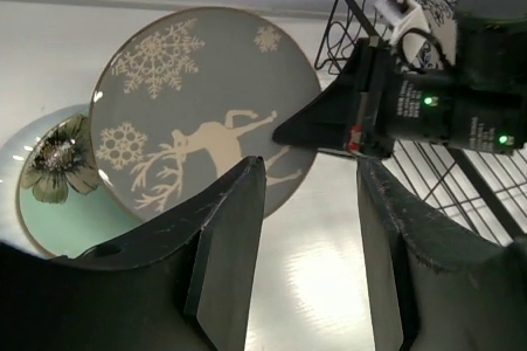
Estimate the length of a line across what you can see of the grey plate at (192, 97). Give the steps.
Physical span ≈ 17.6 cm
Opposite edges: (90, 116), (299, 108)
Span in pixels = sqrt((299 - 90)^2 + (116 - 108)^2) = 209 px
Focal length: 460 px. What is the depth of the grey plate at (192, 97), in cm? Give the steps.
Distance = focal length * physical span / span in pixels = 460 * 17.6 / 209 = 38.7 cm
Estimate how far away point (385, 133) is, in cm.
37.1
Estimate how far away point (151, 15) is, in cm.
66.6
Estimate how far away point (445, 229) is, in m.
0.084
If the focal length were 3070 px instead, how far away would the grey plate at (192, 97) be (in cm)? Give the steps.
Distance = focal length * physical span / span in pixels = 3070 * 17.6 / 209 = 258.5 cm
